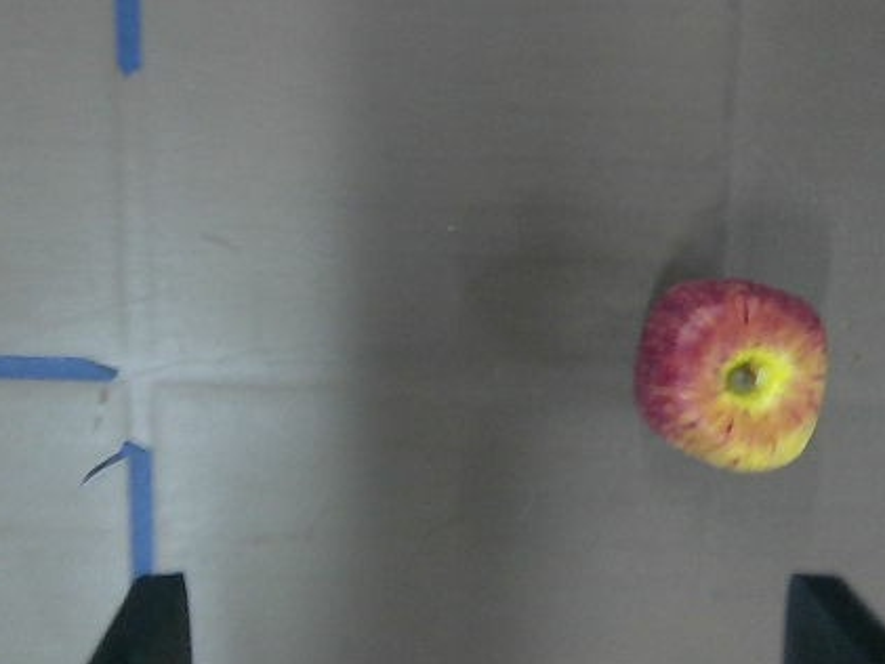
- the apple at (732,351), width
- Roughly 6.4 centimeters.
